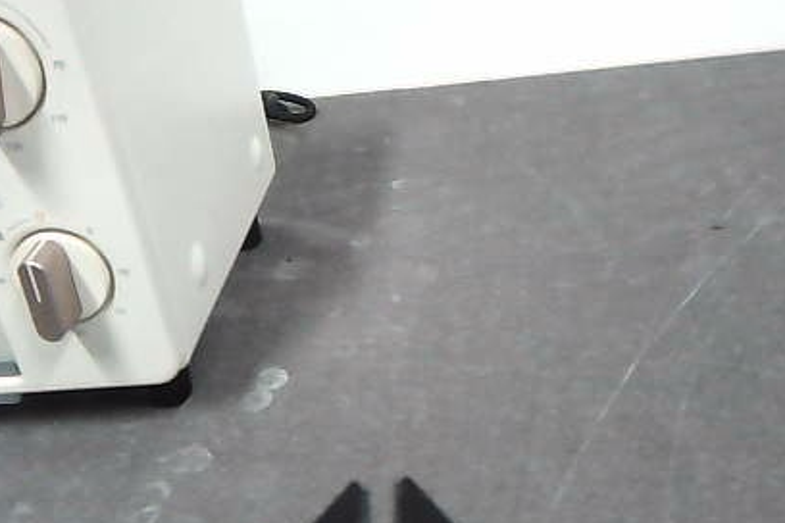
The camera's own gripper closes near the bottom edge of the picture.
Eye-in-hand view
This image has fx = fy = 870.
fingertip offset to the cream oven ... 12.3 cm to the left, 1.3 cm up and 18.3 cm forward.
